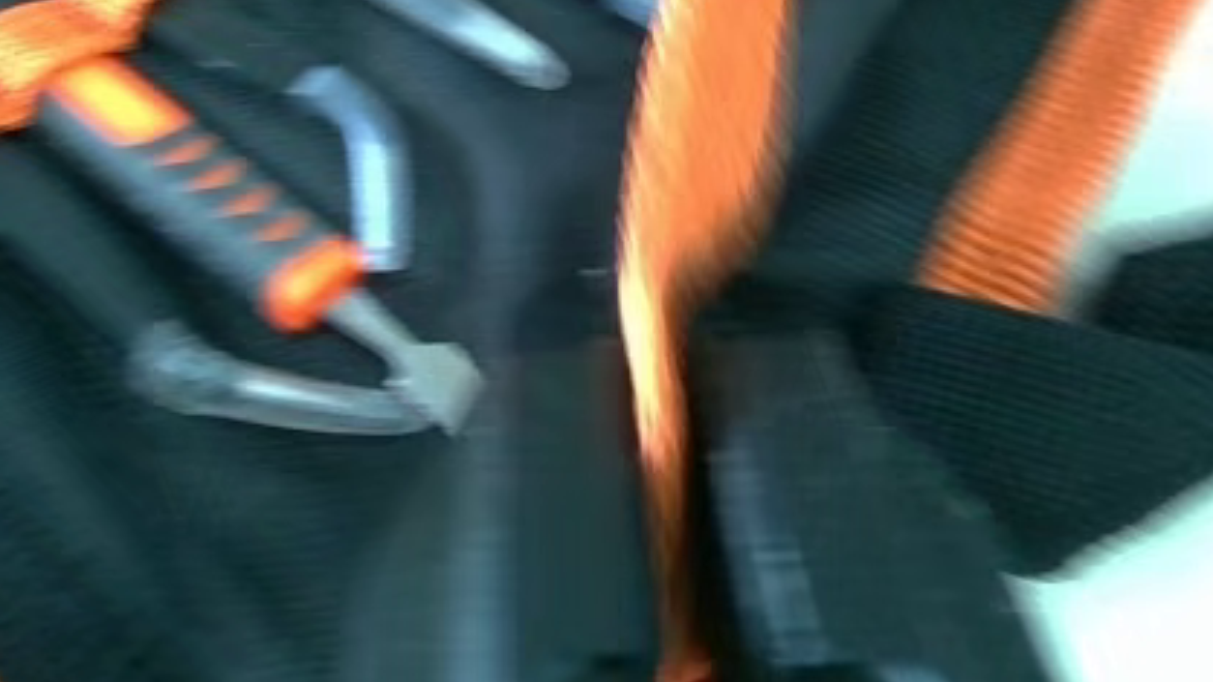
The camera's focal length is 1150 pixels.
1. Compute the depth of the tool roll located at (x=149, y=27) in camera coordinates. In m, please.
Estimated at 0.124 m.
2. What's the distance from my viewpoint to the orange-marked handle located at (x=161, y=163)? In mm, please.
114 mm or so.
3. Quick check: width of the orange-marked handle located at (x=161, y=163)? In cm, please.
1.1 cm or so.
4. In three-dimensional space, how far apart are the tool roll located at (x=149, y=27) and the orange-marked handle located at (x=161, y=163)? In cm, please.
approx 1.8 cm
